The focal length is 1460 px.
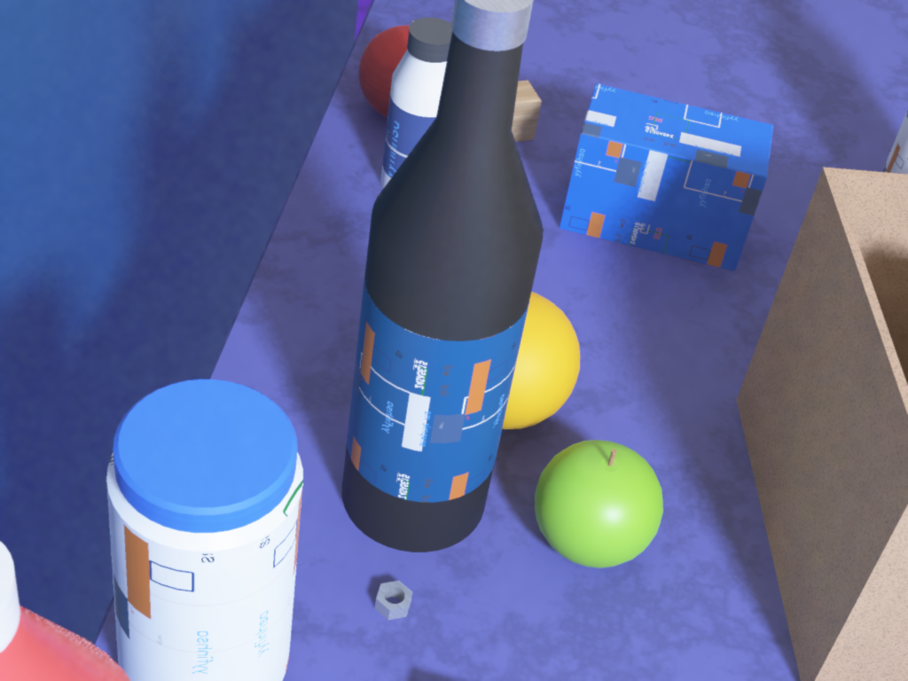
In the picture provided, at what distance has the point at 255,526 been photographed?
568 mm

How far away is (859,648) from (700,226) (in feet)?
1.060

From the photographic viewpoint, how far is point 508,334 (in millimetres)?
651

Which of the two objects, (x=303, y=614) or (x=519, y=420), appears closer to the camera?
(x=303, y=614)

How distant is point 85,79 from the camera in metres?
0.968

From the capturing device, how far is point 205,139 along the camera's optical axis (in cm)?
132.6

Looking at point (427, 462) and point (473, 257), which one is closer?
point (473, 257)

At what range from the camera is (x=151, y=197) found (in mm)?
1188

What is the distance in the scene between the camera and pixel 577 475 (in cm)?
71.6

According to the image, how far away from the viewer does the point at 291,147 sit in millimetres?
1757

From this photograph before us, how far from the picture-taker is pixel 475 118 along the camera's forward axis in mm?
583

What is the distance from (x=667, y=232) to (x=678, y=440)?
16.3 cm

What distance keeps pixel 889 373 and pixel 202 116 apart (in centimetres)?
81.3

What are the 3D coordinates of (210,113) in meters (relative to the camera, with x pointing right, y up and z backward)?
(-0.221, 0.207, -1.325)

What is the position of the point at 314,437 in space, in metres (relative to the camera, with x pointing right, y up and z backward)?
(-0.075, -0.052, -0.788)

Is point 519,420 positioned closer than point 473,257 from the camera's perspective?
No

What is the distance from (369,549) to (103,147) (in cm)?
43.6
